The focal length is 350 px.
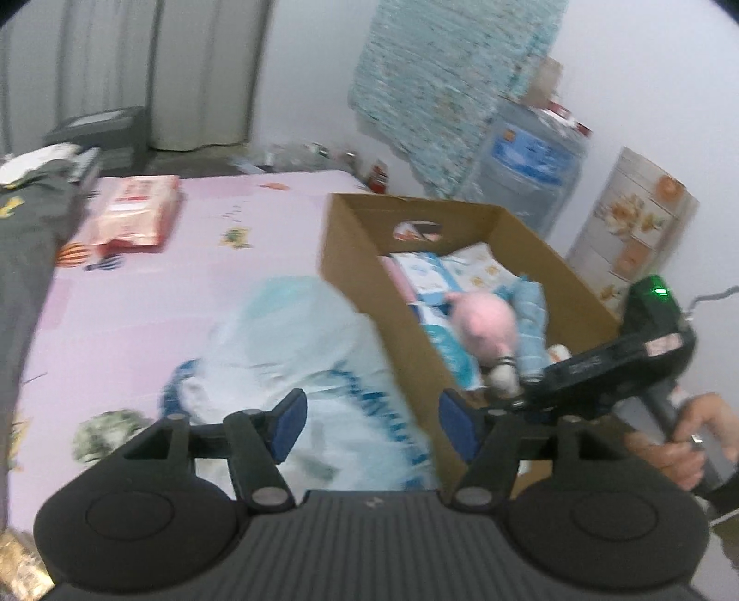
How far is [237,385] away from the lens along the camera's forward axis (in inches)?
8.28

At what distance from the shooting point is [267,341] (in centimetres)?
23.0

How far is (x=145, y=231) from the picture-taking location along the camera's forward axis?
0.39 meters

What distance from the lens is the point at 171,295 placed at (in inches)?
14.39

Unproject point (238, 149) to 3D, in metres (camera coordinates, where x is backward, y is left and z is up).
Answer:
(-2.009, 0.905, 1.092)

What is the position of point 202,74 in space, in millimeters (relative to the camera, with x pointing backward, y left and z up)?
(-1605, 1078, 1511)

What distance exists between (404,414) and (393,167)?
1.64 metres

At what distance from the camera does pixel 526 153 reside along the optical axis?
0.72 m

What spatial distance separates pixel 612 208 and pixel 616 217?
24mm

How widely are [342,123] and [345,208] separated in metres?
1.94

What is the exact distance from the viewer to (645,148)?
0.59m

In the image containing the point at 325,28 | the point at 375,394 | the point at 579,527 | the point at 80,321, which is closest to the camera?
the point at 579,527

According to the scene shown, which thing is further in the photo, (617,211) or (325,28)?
(325,28)

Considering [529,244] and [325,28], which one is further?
[325,28]

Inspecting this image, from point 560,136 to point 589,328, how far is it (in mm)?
533

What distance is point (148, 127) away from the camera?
5.616ft

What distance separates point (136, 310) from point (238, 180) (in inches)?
15.42

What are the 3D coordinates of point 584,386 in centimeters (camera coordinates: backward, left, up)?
(-19.2, -13.8, -4.9)

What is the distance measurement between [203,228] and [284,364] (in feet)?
1.20

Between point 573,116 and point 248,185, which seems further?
point 573,116

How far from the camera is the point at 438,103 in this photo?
4.086ft

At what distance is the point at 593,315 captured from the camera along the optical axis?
37.4cm

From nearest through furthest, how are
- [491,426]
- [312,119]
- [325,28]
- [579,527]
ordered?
[579,527] → [491,426] → [325,28] → [312,119]
